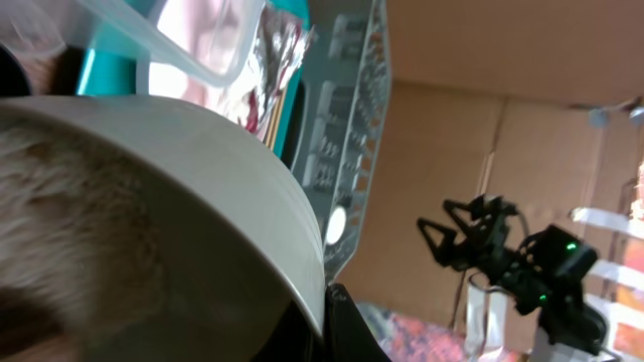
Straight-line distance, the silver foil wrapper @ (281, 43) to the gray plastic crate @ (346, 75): 7.3 inches.
